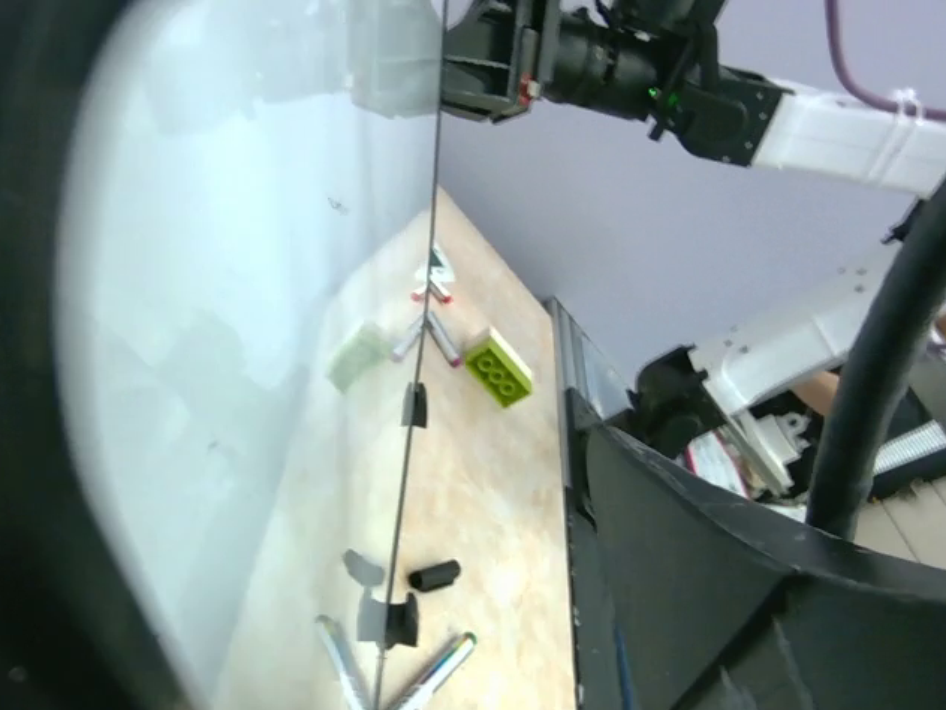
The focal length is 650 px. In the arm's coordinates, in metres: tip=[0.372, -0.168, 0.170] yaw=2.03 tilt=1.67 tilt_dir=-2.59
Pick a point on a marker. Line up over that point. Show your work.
Marker: at (427, 685)
Going straight down, the gripper lands at: (92, 656)
Offset right in the picture ≈ 0.169 m
Offset up in the picture ≈ 0.035 m, ignoring height (the point only appears below the landing spot because of the viewpoint)
Picture right, in the arm's axes = (cos(yaw), sin(yaw)) = (cos(2.03), sin(2.03)) = (-0.443, 0.896)
Picture up, in the arm's axes = (-sin(yaw), cos(yaw)) = (-0.896, -0.443)
Move = offset right · picture right + offset up · picture up = 0.169 · (-0.443, 0.896) + 0.035 · (-0.896, -0.443) = (-0.106, 0.136) m
New position = tip + move = (0.372, -0.168) + (-0.106, 0.136) = (0.266, -0.032) m
Distance to move = √((-0.106)² + 0.136²) = 0.172 m
Lined up to begin with (within 0.02 m)? 0.172 ≥ 0.02, so no
